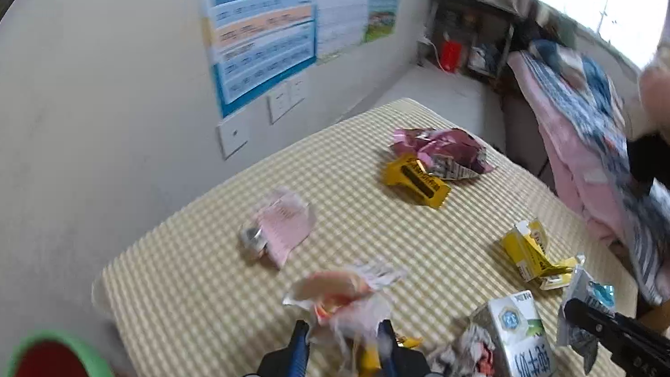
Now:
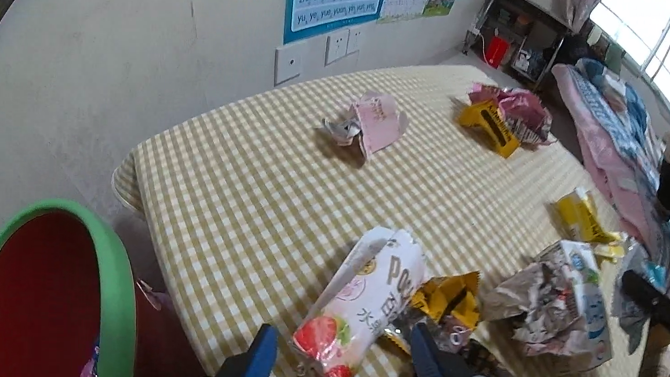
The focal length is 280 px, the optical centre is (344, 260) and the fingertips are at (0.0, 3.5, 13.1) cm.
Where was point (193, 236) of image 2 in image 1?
[156, 358]
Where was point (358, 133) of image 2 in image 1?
[264, 245]
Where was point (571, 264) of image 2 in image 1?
[501, 326]
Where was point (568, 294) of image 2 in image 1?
[497, 360]
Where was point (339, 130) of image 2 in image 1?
[251, 242]
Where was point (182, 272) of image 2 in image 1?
out of view
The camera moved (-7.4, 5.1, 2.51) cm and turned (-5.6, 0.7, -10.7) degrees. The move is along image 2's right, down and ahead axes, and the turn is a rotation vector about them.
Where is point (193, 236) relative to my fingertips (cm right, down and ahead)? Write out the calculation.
In image 1: (156, 358)
Lens distortion: too large to triangulate
Depth by eye ≈ 17.1 cm
Right of the camera ≈ -10.3 cm
Down from the camera ≈ -1.6 cm
From the fingertips = (right, down, depth) - fingertips = (-10.3, -1.6, 17.1) - (0.0, 3.5, 13.1) = (-10.3, -5.1, 4.0) cm
Between the fingers? no
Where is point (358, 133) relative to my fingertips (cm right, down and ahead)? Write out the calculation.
In image 1: (264, 245)
Lens distortion: small
Without the rotation = (264, 245) rotated by (5.6, -0.7, 10.7) degrees = (266, 202)
Parallax in x = 266 - 358 = -92 px
Pixels from centre = 266 - 344 = -78 px
Depth = (focal length · move right - pixels from centre · move ahead) / parallax = (280 · (-7.4) - (-78) · 2.51) / (-92) = (-2072 - (-195.78)) / (-92) = -1876.22 / (-92) = 20.4 cm
Right of the camera ≈ 1.1 cm
Down from the camera ≈ -9.9 cm
From the fingertips = (right, down, depth) - fingertips = (1.1, -9.9, 20.4) - (0.0, 3.5, 13.1) = (1.1, -13.4, 7.3) cm
Between the fingers? no
